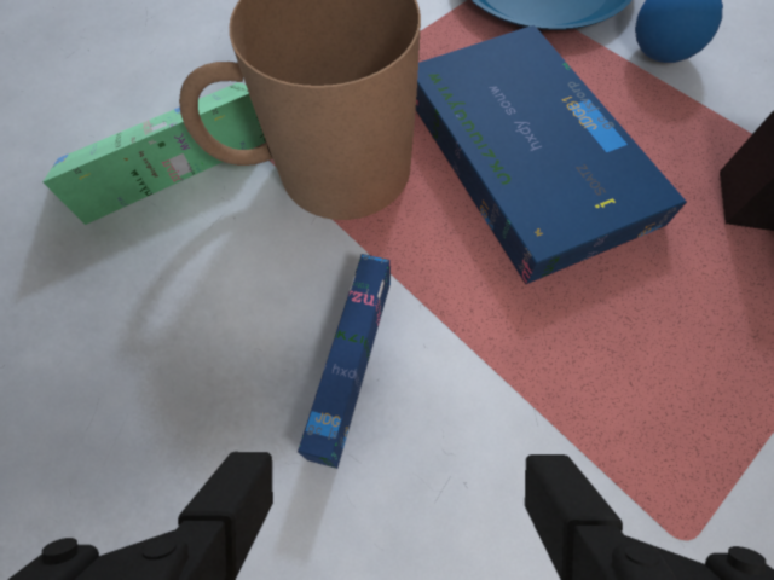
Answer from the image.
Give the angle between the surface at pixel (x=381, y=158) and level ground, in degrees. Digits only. 89
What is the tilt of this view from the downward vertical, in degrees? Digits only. 26
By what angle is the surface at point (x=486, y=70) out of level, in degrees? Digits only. 0
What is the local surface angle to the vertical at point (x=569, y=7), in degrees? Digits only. 90
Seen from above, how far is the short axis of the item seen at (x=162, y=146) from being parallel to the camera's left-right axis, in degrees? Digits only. 61
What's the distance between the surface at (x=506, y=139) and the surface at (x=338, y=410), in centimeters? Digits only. 20.4
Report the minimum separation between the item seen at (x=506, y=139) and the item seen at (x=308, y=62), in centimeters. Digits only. 2.0
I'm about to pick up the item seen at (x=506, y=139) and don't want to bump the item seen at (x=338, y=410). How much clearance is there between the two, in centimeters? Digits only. 7.6
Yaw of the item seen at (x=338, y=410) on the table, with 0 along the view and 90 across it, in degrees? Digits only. 17
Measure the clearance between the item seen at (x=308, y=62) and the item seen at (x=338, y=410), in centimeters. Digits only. 4.4
